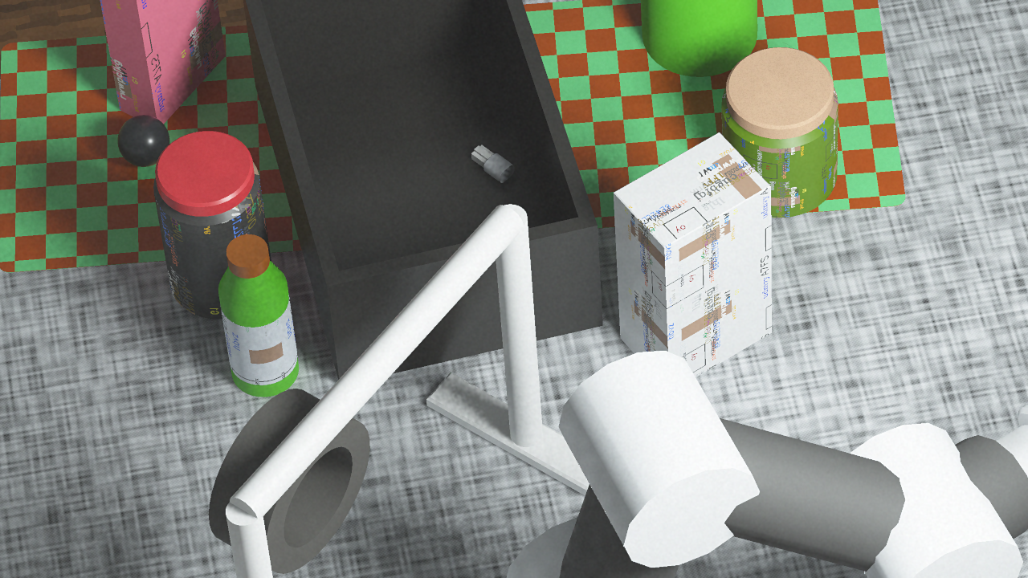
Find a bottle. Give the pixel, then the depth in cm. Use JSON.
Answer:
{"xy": [257, 319], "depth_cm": 330.5}

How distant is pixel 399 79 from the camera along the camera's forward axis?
3555mm

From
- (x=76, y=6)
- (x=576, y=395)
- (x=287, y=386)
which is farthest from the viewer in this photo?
(x=76, y=6)

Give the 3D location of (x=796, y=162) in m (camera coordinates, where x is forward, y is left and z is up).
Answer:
(3.400, -0.209, 0.094)

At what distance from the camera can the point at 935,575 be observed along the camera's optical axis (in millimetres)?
2998

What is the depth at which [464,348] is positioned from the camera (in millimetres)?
3383

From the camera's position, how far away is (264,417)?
305.3 cm

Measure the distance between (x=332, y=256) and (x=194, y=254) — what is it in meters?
0.117

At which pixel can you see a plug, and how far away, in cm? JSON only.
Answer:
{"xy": [493, 164], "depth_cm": 348.2}

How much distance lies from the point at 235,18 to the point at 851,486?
177.7cm

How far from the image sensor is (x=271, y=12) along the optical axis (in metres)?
3.483

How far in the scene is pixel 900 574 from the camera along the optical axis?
9.832ft

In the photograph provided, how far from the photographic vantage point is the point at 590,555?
3.031 metres

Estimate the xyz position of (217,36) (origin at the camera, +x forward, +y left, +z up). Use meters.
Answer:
(3.554, 0.230, 0.195)

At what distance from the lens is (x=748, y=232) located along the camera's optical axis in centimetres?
327.9

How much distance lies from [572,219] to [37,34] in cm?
145.7

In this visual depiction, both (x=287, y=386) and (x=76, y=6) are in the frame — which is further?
(x=76, y=6)

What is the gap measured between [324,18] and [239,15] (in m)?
1.165

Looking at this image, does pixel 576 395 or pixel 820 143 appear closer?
pixel 576 395
